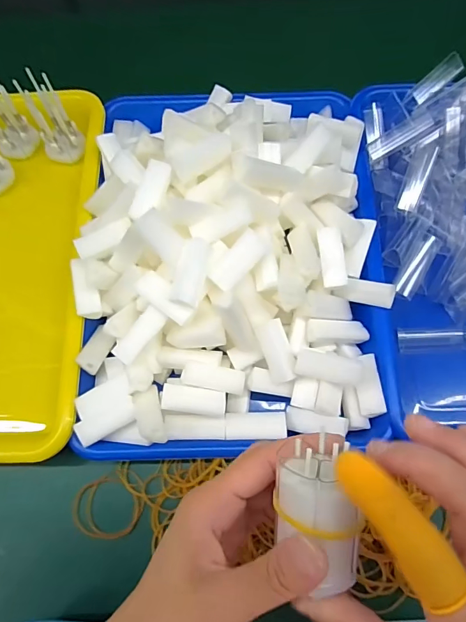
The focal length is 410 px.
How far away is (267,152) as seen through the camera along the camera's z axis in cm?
32.5

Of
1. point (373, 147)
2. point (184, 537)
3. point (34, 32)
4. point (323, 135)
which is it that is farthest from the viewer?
point (34, 32)

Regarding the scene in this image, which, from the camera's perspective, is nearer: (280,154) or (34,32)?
(280,154)

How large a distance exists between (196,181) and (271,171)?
2.24 inches

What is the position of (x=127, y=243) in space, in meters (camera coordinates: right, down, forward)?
(-0.075, -0.047, 0.297)

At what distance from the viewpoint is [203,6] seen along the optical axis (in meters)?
1.787

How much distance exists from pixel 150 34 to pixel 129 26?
0.285ft

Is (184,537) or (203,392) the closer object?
(184,537)

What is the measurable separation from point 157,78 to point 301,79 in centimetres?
62.9

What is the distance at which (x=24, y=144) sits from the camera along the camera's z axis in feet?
1.331

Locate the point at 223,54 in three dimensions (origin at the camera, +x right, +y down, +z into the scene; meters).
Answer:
(-0.038, -1.097, 1.861)

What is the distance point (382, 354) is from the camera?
313 mm

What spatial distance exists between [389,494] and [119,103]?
40.5 centimetres

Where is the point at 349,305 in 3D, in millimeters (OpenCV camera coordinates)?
(93, -3, 327)

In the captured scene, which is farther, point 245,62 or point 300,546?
point 245,62

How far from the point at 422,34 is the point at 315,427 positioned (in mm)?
1835

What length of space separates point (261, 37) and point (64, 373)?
1.930 metres

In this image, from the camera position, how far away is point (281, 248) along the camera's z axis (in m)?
0.325

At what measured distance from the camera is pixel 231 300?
0.278 m

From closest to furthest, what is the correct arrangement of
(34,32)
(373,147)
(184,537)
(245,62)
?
(184,537)
(373,147)
(34,32)
(245,62)

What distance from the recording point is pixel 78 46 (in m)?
1.683

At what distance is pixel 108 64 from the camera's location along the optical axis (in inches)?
69.43

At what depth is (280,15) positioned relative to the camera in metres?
1.748
